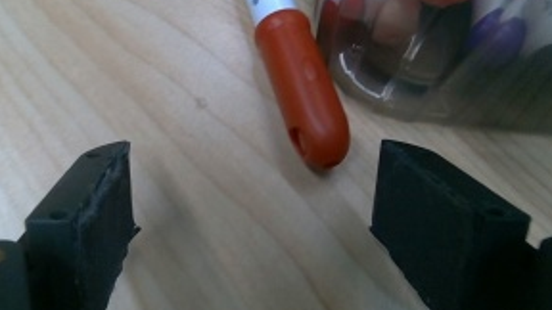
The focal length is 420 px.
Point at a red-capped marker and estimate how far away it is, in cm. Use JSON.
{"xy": [282, 44], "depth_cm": 11.8}
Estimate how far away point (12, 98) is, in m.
0.13
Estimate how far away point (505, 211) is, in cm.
6.4
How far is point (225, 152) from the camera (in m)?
0.12
